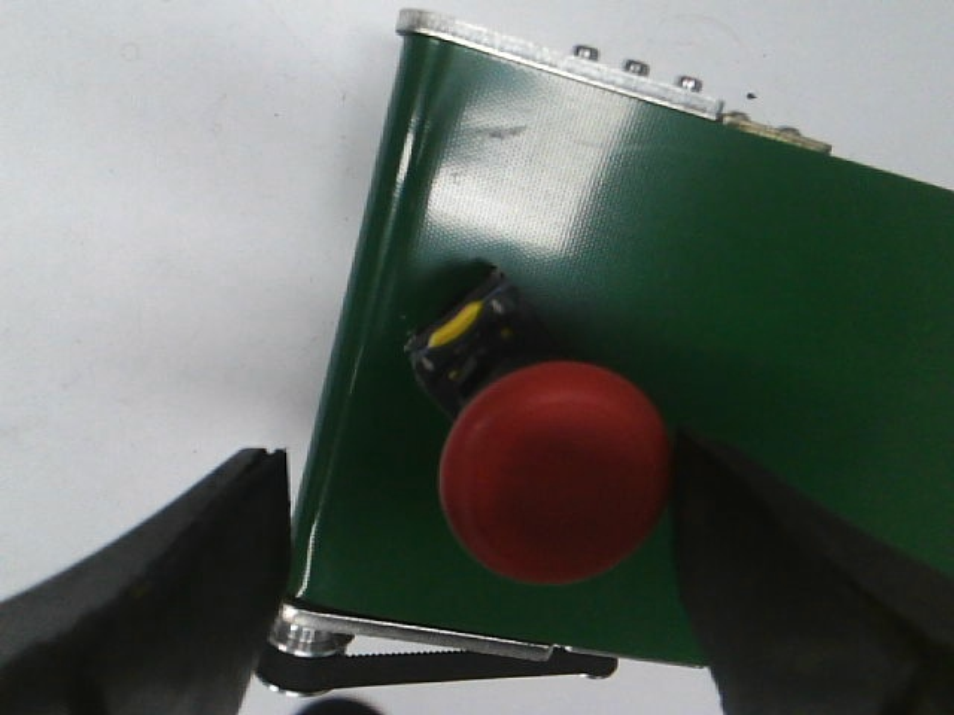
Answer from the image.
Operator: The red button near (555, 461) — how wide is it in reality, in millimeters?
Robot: roughly 37 mm
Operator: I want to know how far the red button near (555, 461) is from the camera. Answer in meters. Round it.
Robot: Maybe 0.12 m.
